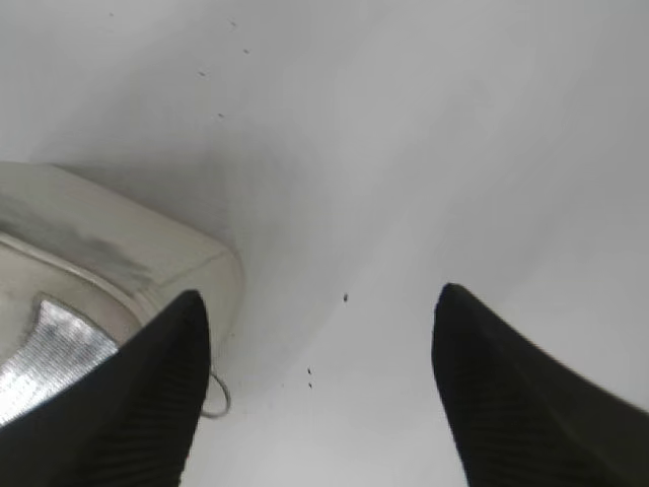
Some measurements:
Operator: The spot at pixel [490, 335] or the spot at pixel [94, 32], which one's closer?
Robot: the spot at pixel [490, 335]
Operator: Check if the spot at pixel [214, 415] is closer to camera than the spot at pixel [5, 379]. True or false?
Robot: false
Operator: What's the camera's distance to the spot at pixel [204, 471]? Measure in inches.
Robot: 11.9 inches
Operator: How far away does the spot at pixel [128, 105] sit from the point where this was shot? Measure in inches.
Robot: 12.0 inches
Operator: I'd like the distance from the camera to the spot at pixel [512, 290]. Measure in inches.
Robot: 11.2 inches
